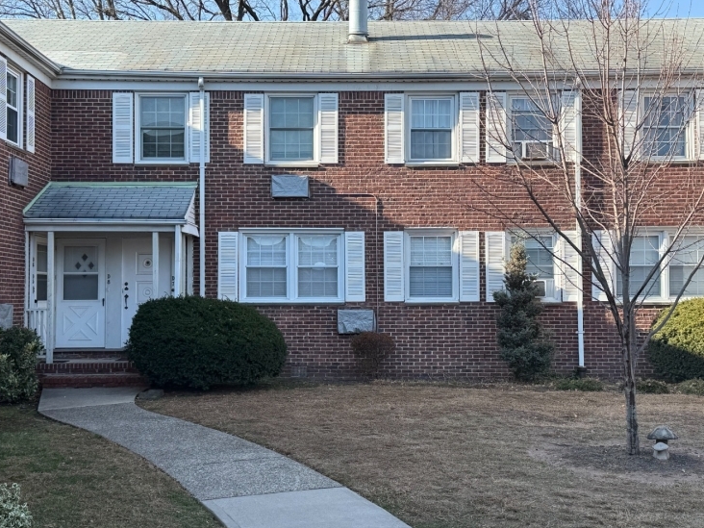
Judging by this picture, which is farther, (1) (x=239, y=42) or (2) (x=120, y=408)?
(1) (x=239, y=42)

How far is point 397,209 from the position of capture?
15.0 m

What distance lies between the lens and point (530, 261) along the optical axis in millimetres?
15121

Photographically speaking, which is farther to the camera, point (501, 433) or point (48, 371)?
point (48, 371)

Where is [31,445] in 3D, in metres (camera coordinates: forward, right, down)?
(8.39, -3.24, 1.84)

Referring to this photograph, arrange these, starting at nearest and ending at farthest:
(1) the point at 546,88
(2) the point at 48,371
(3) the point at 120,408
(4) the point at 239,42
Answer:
(1) the point at 546,88 < (3) the point at 120,408 < (2) the point at 48,371 < (4) the point at 239,42

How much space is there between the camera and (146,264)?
14.9 m

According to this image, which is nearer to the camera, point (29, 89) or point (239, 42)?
point (29, 89)

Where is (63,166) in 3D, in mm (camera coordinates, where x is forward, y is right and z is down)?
(14753, -5136, -1732)

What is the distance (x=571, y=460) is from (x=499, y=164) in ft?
26.4

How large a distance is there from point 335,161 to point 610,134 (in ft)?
24.2

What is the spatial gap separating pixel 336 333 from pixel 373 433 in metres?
5.70

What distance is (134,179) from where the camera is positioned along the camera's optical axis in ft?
48.7

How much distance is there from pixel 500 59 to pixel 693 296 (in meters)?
5.62

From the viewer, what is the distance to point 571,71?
1291 cm

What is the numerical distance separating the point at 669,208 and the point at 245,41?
8784 millimetres

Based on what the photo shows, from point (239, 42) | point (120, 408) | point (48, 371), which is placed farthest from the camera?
point (239, 42)

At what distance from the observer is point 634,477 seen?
24.0ft

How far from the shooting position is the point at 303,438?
29.2 feet

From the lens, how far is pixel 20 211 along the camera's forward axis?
526 inches

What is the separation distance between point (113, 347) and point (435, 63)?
7814 mm

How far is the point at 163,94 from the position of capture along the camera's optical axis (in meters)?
15.0

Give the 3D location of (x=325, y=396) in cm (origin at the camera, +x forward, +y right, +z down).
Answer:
(1217, -39, 194)
